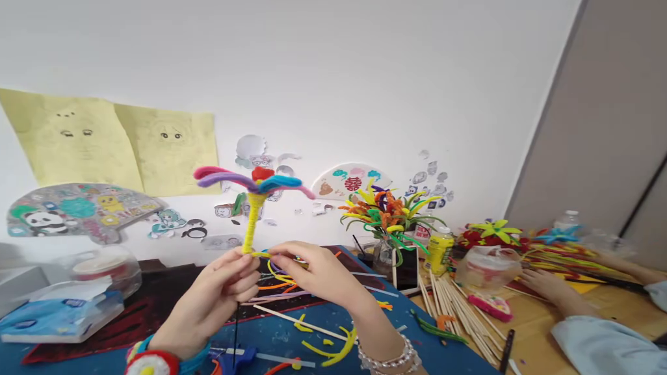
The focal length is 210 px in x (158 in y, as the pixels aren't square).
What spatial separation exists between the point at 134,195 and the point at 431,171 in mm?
1050

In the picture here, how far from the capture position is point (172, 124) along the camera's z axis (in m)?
0.512

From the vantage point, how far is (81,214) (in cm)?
45.0

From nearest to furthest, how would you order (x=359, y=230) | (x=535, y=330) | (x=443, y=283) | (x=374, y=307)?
(x=374, y=307) → (x=535, y=330) → (x=443, y=283) → (x=359, y=230)

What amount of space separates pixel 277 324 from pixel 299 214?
1.398 feet

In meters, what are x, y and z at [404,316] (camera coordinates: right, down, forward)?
(0.156, 0.377, 0.438)

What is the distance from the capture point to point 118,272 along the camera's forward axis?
36.8 cm

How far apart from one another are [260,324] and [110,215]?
1.817 ft

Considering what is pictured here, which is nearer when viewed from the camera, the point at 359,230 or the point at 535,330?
the point at 535,330

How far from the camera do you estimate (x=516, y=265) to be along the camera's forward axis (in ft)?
1.898

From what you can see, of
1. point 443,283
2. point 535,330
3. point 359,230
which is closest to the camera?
point 535,330

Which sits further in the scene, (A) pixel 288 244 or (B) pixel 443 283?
(B) pixel 443 283

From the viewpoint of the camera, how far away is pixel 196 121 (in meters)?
0.532

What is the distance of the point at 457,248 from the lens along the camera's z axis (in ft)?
2.966

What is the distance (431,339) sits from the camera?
1.250ft

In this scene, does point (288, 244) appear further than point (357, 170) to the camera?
No

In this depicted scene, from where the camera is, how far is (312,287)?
209 mm

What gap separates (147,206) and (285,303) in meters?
0.514

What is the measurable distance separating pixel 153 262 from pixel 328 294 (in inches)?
27.13

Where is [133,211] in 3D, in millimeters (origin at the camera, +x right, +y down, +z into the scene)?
(-562, 85, 494)

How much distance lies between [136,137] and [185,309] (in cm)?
57.7

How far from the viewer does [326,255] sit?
0.746 feet

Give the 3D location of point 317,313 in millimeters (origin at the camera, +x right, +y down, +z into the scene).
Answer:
(-33, 369, 411)
